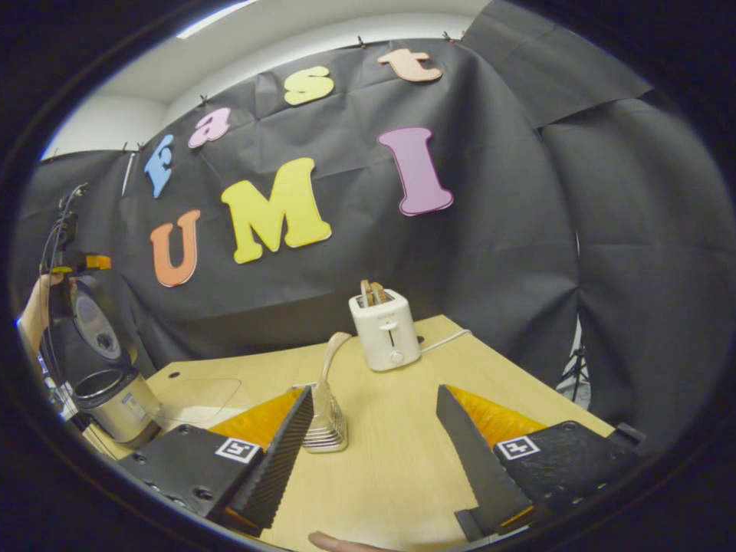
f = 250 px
[request] State how much farther from the camera the toaster @ 384,330 is than the wooden spoon @ 326,360.
(A) 0.05 meters
(B) 0.10 meters
(C) 0.18 meters
(D) 0.03 meters
[reply] (C) 0.18 meters
[request] how far away is the table @ 388,452 from the camera in this shot
(A) 0.26 meters
(B) 0.13 meters
(C) 0.52 meters
(D) 0.06 meters
[reply] (A) 0.26 meters
[request] I'd like the distance from the camera to the surface at 316,207.
(A) 1.67 meters
(B) 0.49 meters
(C) 1.10 meters
(D) 0.73 meters
[reply] (D) 0.73 meters
[request] What's the range from the camera to the surface at 296,330?
(A) 0.52 meters
(B) 0.80 meters
[reply] (B) 0.80 meters
[request] What's the depth to the surface at 393,229?
(A) 1.09 meters
(B) 0.71 meters
[reply] (B) 0.71 meters
